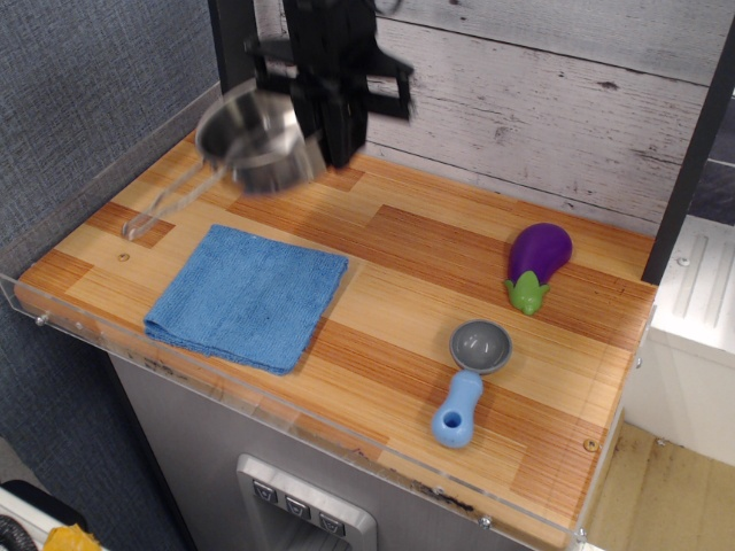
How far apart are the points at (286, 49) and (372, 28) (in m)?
0.049
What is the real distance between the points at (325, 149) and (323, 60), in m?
0.068
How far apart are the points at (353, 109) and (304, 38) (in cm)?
4.6
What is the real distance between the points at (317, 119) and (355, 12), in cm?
6.6
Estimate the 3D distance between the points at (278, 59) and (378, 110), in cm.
6.2
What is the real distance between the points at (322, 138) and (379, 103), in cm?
5.2
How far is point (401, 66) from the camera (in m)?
0.367
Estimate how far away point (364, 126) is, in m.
0.415
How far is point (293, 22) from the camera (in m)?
0.360
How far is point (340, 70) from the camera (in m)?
0.369
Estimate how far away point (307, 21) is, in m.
0.355
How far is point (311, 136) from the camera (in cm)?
40.8
